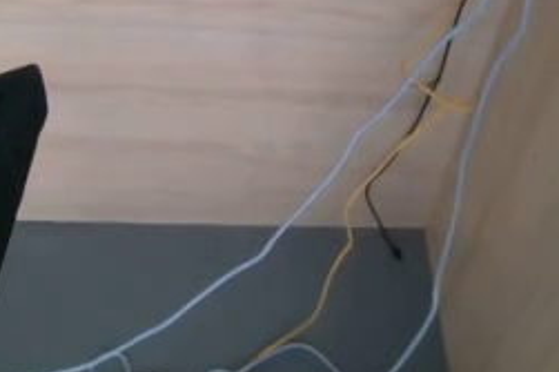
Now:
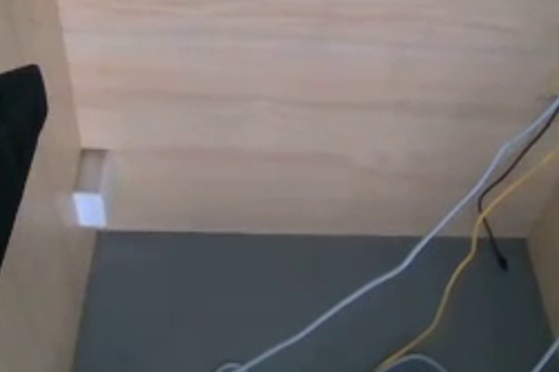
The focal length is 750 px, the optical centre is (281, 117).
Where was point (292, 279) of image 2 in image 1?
[183, 267]
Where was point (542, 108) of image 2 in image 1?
[415, 96]
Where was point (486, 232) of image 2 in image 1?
[375, 222]
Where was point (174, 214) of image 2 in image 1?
[68, 202]
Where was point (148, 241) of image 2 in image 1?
[44, 229]
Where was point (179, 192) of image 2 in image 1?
[68, 180]
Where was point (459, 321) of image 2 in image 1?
[346, 311]
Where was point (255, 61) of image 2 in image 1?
[118, 47]
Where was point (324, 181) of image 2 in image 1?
[210, 170]
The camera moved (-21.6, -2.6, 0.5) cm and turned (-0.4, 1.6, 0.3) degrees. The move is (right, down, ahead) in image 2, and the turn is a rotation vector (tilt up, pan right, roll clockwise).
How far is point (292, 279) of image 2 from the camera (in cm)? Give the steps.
In image 1: (183, 267)
Lens distortion: small
With the camera's turn undone = (183, 267) rotated by (0.4, -1.6, -0.3) degrees = (163, 263)
Parallax in x = 163 - 292 = -129 px
Pixels from centre = 163 - 281 = -118 px
Depth = (focal length × move right - pixels from centre × move ahead) / parallax = (750 × (-21.6) - (-118) × 0.5) / (-129) = (-16200 - (-59)) / (-129) = -16141 / (-129) = 125.1 cm
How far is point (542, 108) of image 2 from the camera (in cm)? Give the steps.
In image 1: (415, 96)
Lens distortion: small
With the camera's turn undone = (415, 96) rotated by (0.4, -1.6, -0.3) degrees = (393, 90)
Parallax in x = 393 - 542 = -149 px
Pixels from centre = 393 - 281 = 112 px
Depth = (focal length × move right - pixels from centre × move ahead) / parallax = (750 × (-21.6) - 112 × 0.5) / (-149) = (-16200 - 56) / (-149) = -16256 / (-149) = 109.1 cm
